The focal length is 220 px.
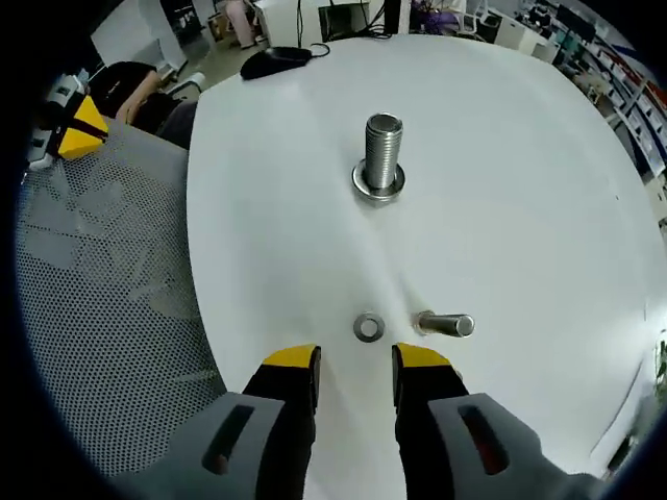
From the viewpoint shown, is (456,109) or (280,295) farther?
(456,109)

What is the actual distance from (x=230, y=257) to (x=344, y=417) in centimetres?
14.0

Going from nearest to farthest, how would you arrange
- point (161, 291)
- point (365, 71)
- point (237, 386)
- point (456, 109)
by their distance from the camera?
1. point (237, 386)
2. point (161, 291)
3. point (456, 109)
4. point (365, 71)

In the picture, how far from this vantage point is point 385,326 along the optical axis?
13.0cm

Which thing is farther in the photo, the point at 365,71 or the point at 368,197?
the point at 365,71

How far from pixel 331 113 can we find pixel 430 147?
102mm

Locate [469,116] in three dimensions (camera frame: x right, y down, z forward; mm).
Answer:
(135, -147, 181)

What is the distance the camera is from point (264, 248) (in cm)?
15.1

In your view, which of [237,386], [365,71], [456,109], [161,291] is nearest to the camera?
[237,386]

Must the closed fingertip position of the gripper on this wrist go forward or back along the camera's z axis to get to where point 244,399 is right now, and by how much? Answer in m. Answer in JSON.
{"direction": "back", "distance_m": 0.073}

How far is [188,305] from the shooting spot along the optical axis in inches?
6.35

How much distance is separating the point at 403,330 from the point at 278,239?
0.105 meters

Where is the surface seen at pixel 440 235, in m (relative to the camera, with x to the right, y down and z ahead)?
(0.066, -0.010, 0.145)

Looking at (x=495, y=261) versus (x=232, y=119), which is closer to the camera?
(x=495, y=261)

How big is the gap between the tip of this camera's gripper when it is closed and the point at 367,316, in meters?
0.015

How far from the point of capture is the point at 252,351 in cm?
13.0

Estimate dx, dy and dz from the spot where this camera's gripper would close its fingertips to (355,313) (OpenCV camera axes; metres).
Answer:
(-0.005, -0.016, 0.007)

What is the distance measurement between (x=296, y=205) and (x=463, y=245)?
125 millimetres

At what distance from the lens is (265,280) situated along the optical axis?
14.4 cm

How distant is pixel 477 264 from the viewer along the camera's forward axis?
13.7 cm

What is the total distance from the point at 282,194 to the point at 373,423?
0.588 feet

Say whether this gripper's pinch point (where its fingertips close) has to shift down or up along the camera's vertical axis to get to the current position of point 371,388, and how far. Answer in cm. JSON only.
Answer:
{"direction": "down", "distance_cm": 3.2}

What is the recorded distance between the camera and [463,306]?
5.10 inches

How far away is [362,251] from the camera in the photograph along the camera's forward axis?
5.72 inches

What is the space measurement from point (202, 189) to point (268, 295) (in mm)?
129

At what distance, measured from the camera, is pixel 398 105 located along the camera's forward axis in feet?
0.615

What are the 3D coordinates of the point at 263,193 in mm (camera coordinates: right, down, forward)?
(-67, -46, 165)
